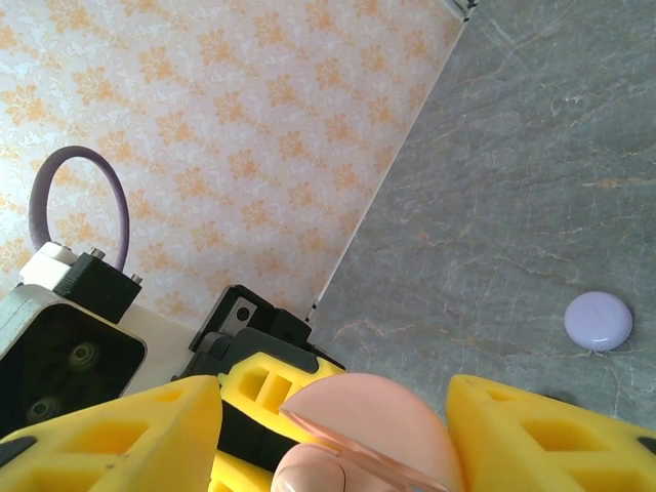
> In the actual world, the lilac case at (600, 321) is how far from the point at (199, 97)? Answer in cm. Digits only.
62.0
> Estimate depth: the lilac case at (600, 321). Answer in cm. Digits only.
32.3
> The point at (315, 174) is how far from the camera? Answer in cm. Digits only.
76.3
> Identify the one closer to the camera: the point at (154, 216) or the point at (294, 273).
point at (154, 216)
